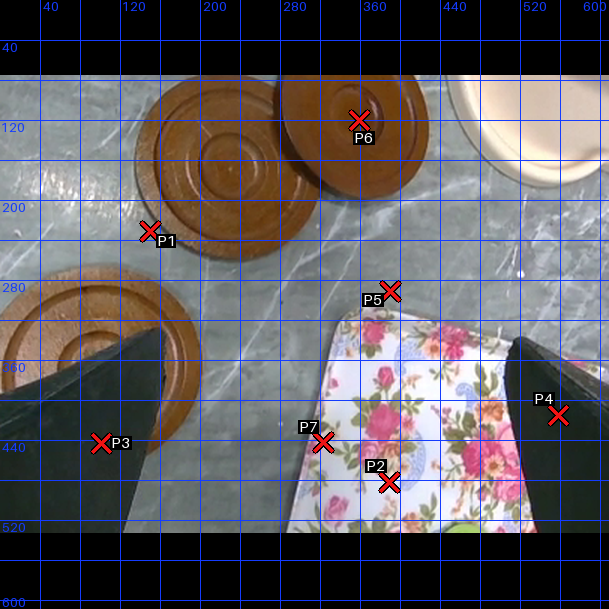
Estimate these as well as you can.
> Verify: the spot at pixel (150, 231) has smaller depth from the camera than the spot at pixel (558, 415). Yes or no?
no
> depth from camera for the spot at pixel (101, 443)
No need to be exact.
12 cm
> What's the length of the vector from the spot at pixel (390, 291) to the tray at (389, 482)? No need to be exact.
13 cm
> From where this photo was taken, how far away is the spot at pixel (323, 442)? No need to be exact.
38 cm
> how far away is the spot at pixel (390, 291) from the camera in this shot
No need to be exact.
39 cm
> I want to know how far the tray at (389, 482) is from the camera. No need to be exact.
39 cm
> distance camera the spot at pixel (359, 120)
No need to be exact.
37 cm
